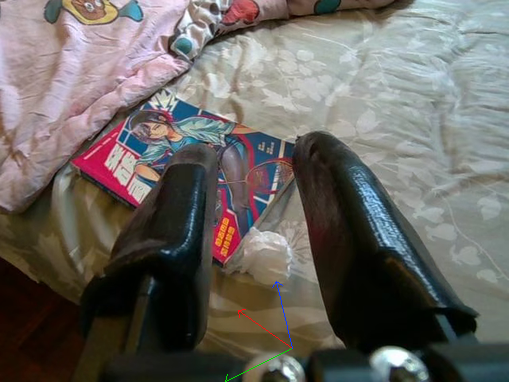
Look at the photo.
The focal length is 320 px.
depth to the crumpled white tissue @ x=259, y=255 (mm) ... 287
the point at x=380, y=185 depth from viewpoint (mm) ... 71
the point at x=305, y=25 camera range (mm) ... 559
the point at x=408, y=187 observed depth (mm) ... 338
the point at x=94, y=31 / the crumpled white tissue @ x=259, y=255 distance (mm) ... 404
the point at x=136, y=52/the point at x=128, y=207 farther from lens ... point at x=136, y=52
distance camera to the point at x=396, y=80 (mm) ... 462
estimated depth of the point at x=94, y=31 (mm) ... 455
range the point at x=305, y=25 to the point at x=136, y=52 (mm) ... 295
